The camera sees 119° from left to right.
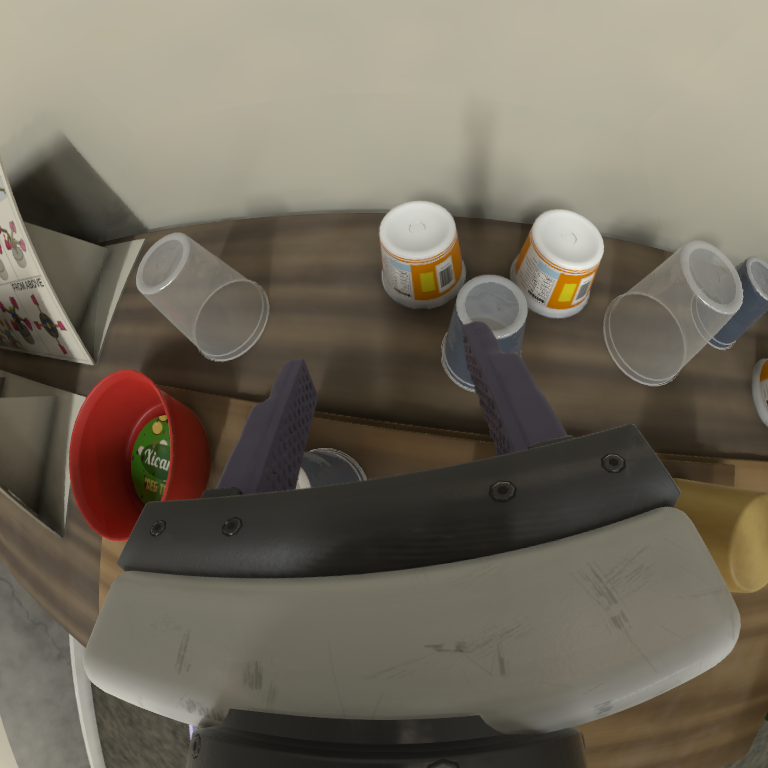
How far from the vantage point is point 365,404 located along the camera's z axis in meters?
0.306

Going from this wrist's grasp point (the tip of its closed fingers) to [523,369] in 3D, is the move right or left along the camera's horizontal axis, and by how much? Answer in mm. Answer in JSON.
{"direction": "right", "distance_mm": 41}

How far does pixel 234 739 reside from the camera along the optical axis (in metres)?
0.026

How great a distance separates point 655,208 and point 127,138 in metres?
0.574

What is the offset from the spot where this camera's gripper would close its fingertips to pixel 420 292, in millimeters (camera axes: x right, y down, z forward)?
(29, -67, 148)

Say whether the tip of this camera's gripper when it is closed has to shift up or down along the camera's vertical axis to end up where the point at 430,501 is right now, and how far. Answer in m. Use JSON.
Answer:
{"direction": "down", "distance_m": 0.029}

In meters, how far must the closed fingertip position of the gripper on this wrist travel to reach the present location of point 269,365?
0.209

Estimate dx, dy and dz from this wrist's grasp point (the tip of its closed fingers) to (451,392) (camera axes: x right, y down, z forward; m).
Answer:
(0.054, 0.016, 0.144)

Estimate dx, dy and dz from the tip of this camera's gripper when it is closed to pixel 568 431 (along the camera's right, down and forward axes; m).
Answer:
(0.148, 0.047, 0.119)

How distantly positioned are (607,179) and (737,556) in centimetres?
32.2

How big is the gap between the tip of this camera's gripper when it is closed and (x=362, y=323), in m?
0.181

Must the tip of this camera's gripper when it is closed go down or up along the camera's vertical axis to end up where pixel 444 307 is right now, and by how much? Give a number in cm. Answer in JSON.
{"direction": "up", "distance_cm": 5.8}

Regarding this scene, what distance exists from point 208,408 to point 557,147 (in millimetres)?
395

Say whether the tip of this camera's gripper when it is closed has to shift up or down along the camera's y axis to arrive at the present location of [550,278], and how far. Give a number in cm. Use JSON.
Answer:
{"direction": "up", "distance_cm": 7.2}

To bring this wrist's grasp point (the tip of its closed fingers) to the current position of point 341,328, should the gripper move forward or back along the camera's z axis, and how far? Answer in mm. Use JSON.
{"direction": "forward", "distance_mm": 177}

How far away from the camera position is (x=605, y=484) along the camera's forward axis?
52 millimetres

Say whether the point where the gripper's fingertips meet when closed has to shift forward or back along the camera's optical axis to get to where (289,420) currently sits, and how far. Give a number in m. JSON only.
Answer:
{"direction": "back", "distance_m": 0.029}

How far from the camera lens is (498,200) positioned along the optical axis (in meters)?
0.340

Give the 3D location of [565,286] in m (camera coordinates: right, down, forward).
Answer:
(0.142, -0.076, 0.259)

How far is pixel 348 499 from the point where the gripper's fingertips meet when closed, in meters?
0.093
